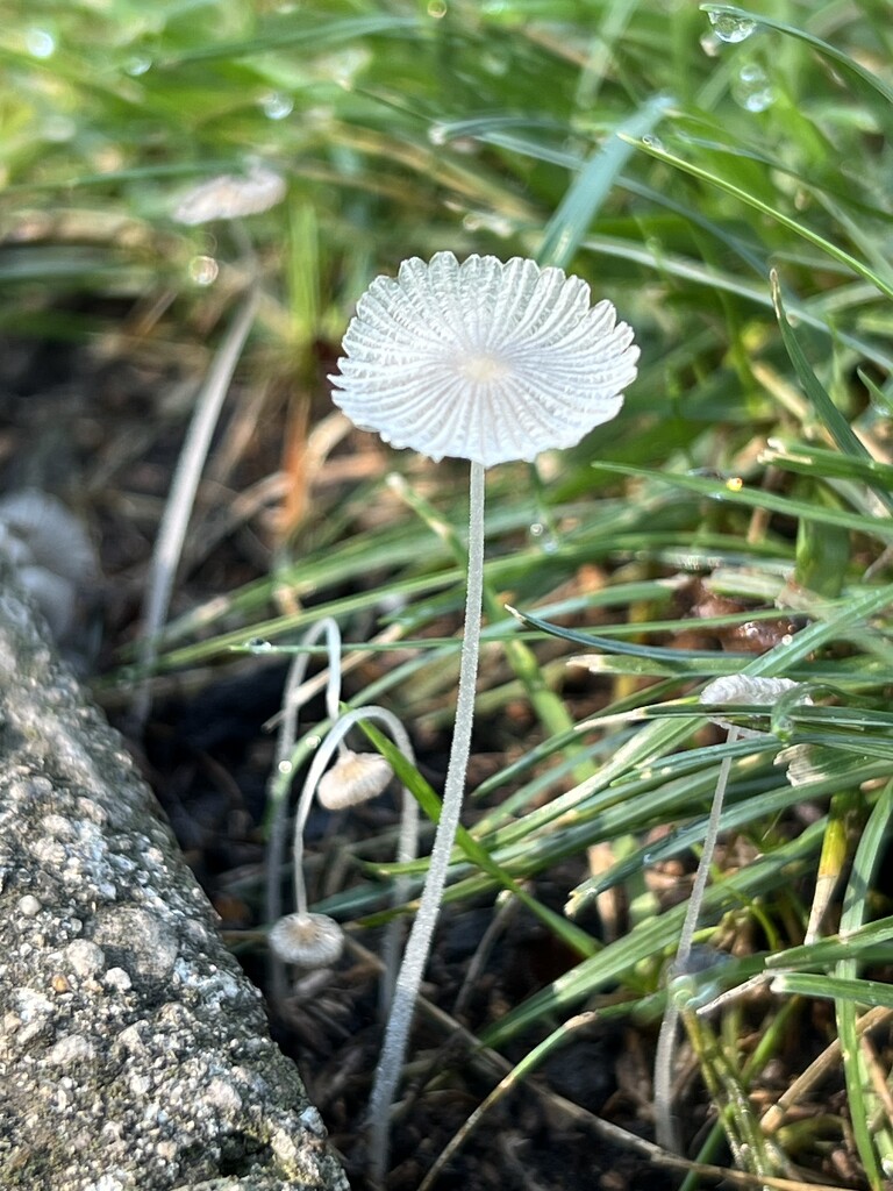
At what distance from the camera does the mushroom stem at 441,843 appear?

Roughly 154 mm.

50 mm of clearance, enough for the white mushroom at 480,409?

Yep

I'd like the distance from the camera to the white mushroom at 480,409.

I'd estimate 140 mm.

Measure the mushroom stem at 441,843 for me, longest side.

Maybe 59 mm.

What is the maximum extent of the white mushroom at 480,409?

I'd put the white mushroom at 480,409 at 70 mm.

